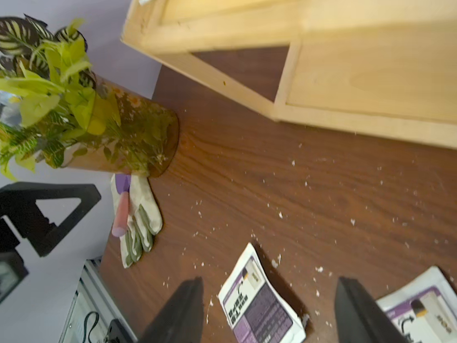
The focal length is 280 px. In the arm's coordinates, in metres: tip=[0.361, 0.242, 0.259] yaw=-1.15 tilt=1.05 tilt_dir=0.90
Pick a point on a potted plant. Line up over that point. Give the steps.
Potted plant: at (69, 114)
Where the gripper would land: (415, 281)
Error right in the picture ≈ -0.387 m
Error up in the picture ≈ 0.206 m
Picture right, in the arm's axes = (cos(yaw), sin(yaw)) = (cos(-1.15), sin(-1.15)) = (0.408, -0.913)
Picture up, in the arm's axes = (-sin(yaw), cos(yaw)) = (0.913, 0.408)
Move = error right × picture right + error up × picture up = -0.387 × (0.408, -0.913) + 0.206 × (0.913, 0.408) = (0.030, 0.437) m
New position = tip + move = (0.361, 0.242) + (0.030, 0.437) = (0.391, 0.679) m
Length of the move = √(0.030² + 0.437²) = 0.438 m
Lined up to begin with (within 0.02 m)? 0.438 ≥ 0.02, so no
